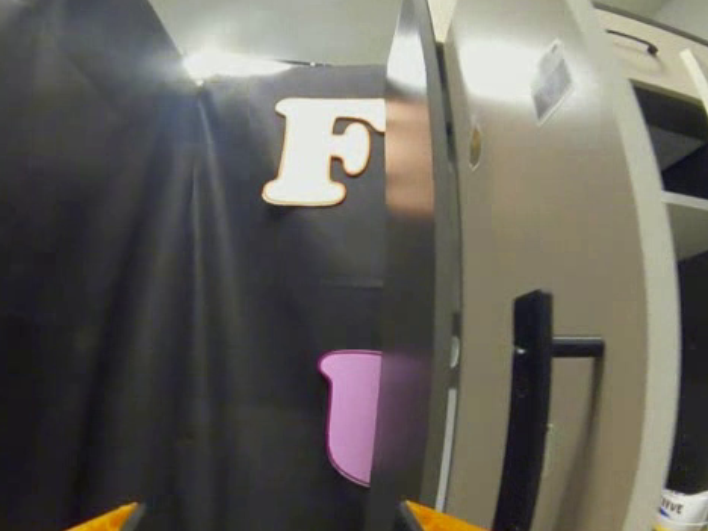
What's the 3D distance the surface at 180,114 to the surface at 239,389 (cm)? Digits only. 70.4
What's the difference between how far the surface at 239,389 is and how far the surface at 79,478 is from the camera (cm)? Digits only. 31.5
What is the distance between the surface at 79,478 and the surface at 26,397, measured point to point (cm)? Digits only. 24.2
From where this photo was taken, how far away is the surface at 285,97 (cm)? Digits only. 109.7
what depth is the surface at 180,114 at
In cm, please. Digits only. 100.3
How far back from the lens is the surface at 451,168 (cm)? Digits only. 43.2
